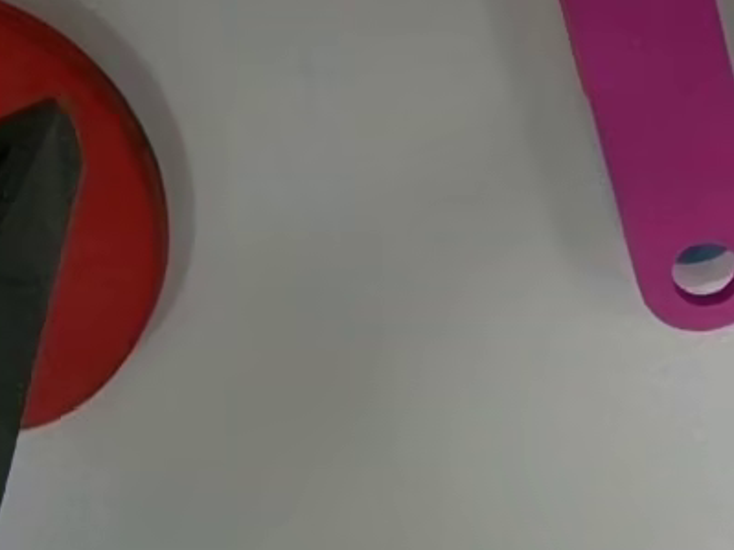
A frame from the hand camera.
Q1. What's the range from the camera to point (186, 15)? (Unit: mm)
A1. About 173 millimeters.

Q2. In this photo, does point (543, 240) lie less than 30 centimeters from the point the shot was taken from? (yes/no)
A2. Yes

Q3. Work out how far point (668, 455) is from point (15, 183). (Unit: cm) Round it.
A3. 12 centimeters

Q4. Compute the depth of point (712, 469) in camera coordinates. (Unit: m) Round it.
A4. Point (712, 469) sits about 0.19 meters away.

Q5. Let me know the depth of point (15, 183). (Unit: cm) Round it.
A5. It's 11 centimeters away.

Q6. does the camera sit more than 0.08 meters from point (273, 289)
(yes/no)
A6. Yes

